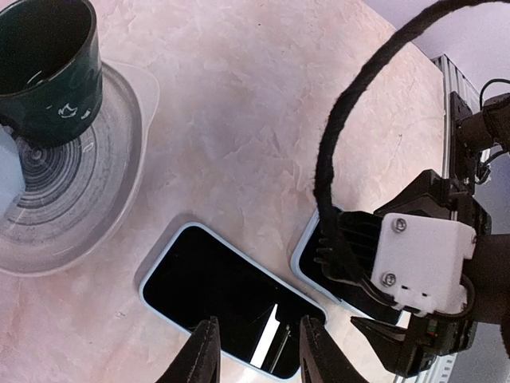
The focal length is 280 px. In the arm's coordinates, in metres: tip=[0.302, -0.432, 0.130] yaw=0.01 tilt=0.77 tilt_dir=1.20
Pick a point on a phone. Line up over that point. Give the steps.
Phone: pixel (223, 291)
Going straight down, the gripper lands at: (206, 297)
Error right in the picture ≈ 0.013 m
Error up in the picture ≈ 0.004 m
Picture right, in the arm's axes = (cos(yaw), sin(yaw)) = (cos(0.01), sin(0.01)) = (1.000, 0.010)
Picture up, in the arm's axes = (-sin(yaw), cos(yaw)) = (-0.010, 1.000)
Move = error right × picture right + error up × picture up = 0.013 × (1.000, 0.010) + 0.004 × (-0.010, 1.000) = (0.013, 0.004) m
Goal = tip + move = (0.302, -0.432) + (0.013, 0.004) = (0.315, -0.428) m
Distance to move = √(0.013² + 0.004²) = 0.014 m
Lined up to begin with (within 0.02 m)? 0.014 < 0.02, so yes
